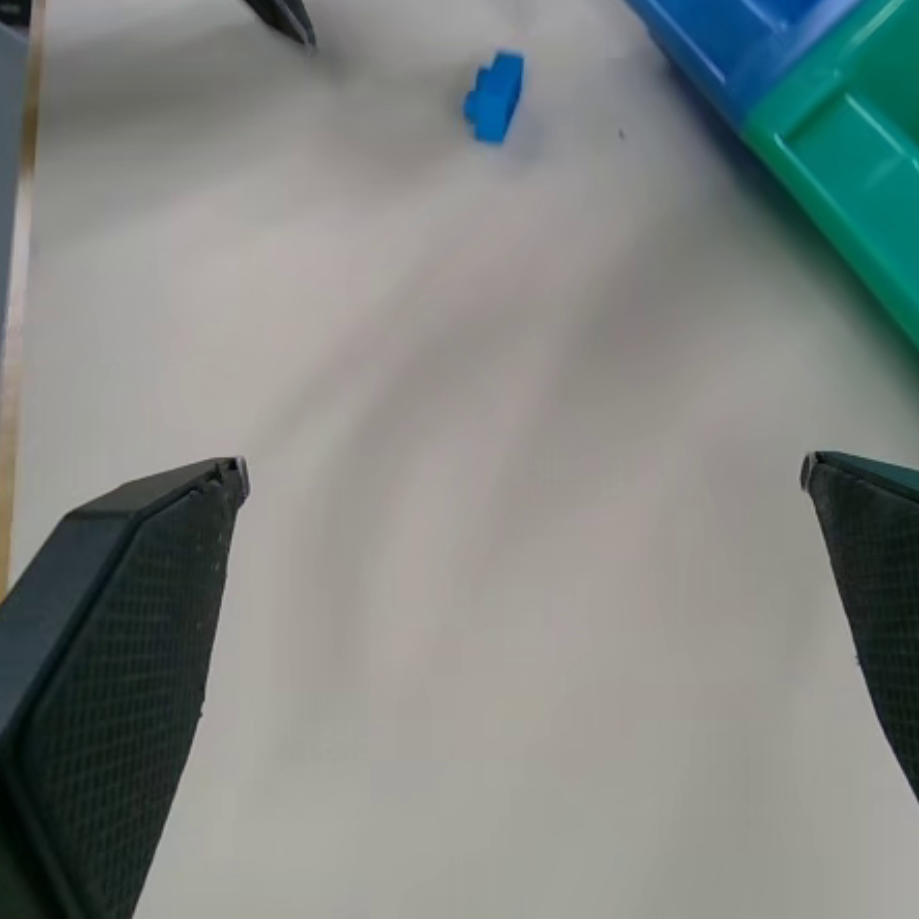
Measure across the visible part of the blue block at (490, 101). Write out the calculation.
Real size ≈ 3.1 cm
Opposite edges: (477, 139), (508, 52)
Size in pixels = √((508 - 477)² + (139 - 52)²) = 92 px
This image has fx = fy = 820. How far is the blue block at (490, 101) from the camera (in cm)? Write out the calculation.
Depth = focal length × real size / size in pixels = 820 × 3.1 / 92 = 27.6 cm
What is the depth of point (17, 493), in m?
0.174
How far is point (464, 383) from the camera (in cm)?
20.2
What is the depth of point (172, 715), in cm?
7.7
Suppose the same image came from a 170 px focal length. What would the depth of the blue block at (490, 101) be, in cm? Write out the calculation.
Depth = focal length × real size / size in pixels = 170 × 3.1 / 92 = 5.7 cm
